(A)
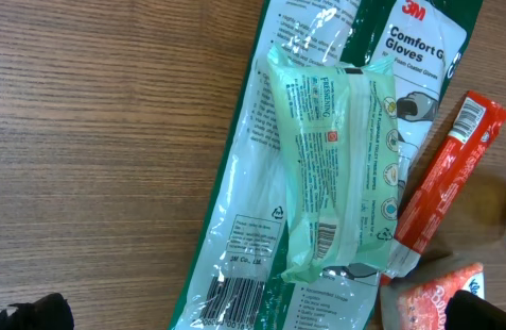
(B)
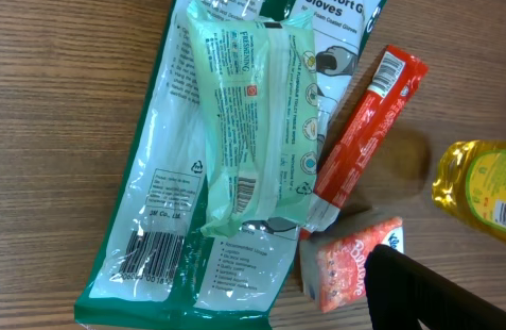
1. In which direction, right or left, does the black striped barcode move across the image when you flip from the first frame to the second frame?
left
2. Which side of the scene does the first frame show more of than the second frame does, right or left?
left
